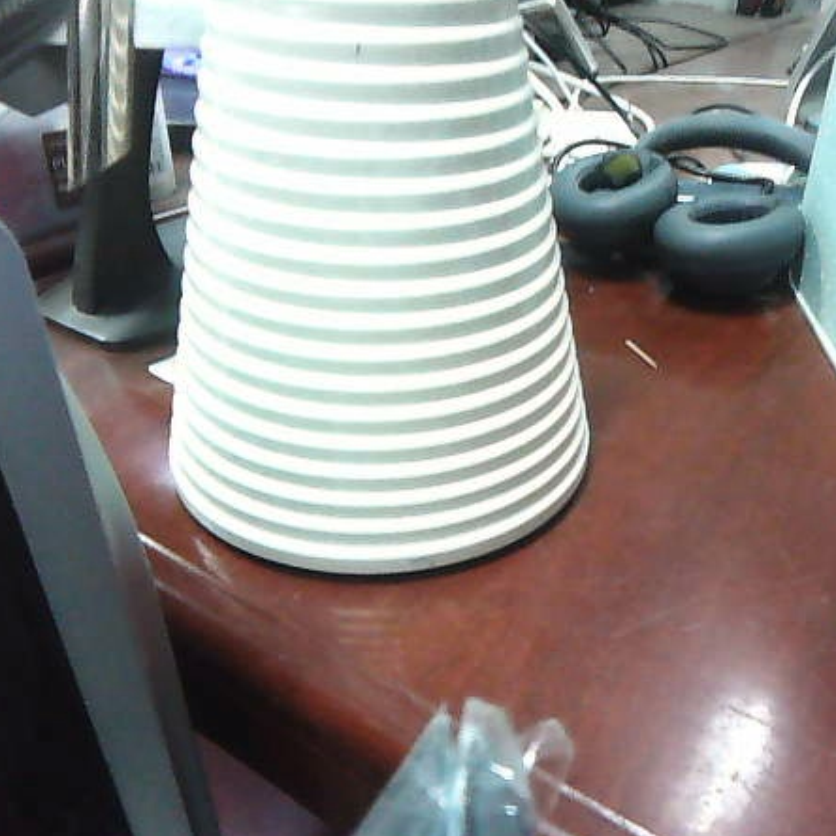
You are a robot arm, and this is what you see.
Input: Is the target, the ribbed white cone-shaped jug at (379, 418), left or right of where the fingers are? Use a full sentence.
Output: To grasp the ribbed white cone-shaped jug at (379, 418), the jaws have to slide left.
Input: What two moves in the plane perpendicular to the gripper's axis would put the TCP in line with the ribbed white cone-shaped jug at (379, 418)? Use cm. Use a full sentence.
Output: The sideways and vertical offset from the gripper's axis to the ribbed white cone-shaped jug at (379, 418) is 4.4 centimeters to the left and 5.9 centimeters down.
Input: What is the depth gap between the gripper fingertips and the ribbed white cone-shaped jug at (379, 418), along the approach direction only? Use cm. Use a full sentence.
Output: In the gripper's forward direction, the gap from the tips to the ribbed white cone-shaped jug at (379, 418) measures 18.0 centimeters.
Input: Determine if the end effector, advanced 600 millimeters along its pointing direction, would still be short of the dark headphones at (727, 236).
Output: No.
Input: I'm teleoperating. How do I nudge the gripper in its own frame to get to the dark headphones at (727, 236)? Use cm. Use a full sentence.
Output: The TCP reaches the dark headphones at (727, 236) after a tool-frame translation of 11.2 centimeters to the right, 6.4 centimeters down and 39.8 centimeters forward.
